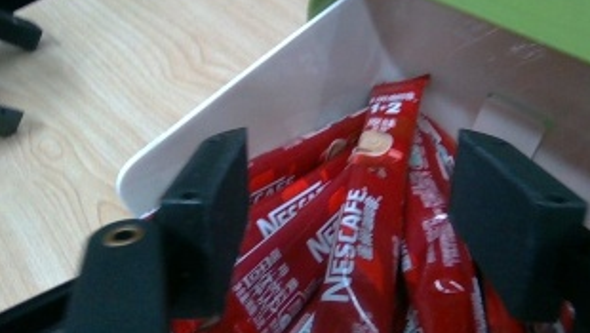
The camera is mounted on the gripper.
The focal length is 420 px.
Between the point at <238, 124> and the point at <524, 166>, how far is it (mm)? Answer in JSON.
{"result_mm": 91}
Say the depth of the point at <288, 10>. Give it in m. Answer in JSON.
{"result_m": 0.341}
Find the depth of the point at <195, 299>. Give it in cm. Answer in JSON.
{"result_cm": 7.5}
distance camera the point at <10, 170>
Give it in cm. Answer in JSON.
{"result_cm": 27.4}
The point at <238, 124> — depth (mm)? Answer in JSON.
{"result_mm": 143}
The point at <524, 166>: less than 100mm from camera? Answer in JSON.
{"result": true}
